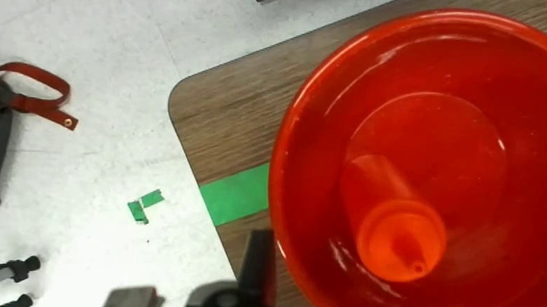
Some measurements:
### What is the Euclidean distance between the bowl located at column 529, row 113 and the bottle located at column 398, row 226? Measure in inches.
4.2 inches.

### depth of the bowl located at column 529, row 113
Measure in inches.
9.5 inches.

### Measure pixel column 48, row 76 to pixel column 391, row 120, straight line. Measure in inches.
34.6 inches.

### Is the bottle located at column 398, row 226 at a shallower depth than pixel column 3, row 55?
Yes.

### Depth of pixel column 320, row 41 from the viewer? Measure in inches.
10.8 inches.

### Under 80 inches from the camera, pixel column 48, row 76?
Yes.

### how far away is pixel column 155, row 260 from pixel column 3, row 55
Measure in inches.
18.3 inches.

### Camera-to-pixel column 155, row 260 range? Measure in inches.
40.6 inches.

